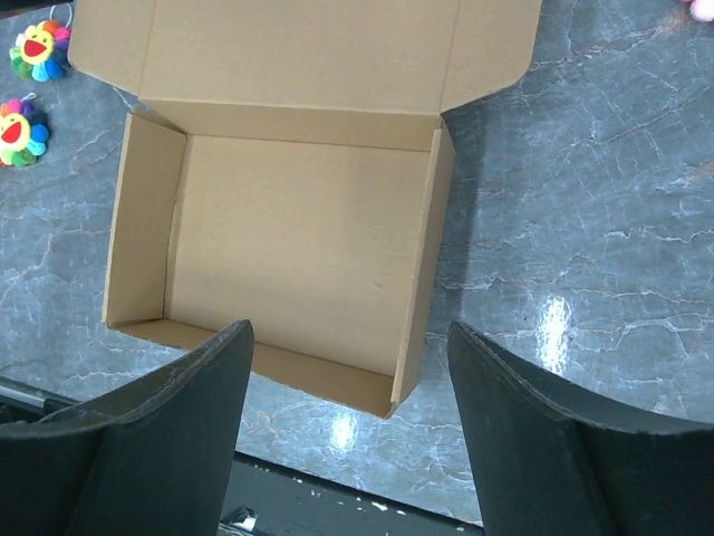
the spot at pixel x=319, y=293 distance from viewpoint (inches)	14.4
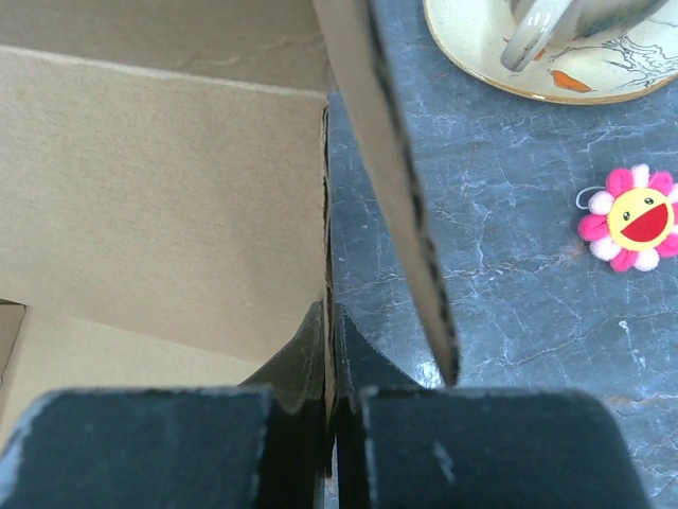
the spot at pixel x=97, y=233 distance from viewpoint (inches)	6.6
